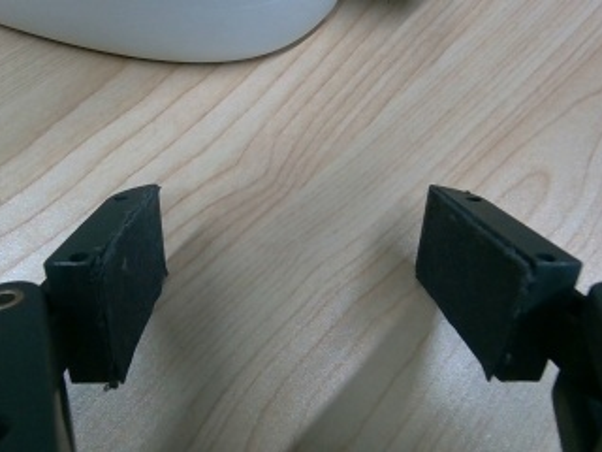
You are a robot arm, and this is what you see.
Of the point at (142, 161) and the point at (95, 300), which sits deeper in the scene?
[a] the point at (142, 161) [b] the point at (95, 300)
a

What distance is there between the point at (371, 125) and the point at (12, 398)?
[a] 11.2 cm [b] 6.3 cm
a

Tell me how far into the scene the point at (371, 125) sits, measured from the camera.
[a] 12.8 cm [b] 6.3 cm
a

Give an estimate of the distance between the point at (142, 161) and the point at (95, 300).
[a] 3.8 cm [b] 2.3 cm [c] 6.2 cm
c

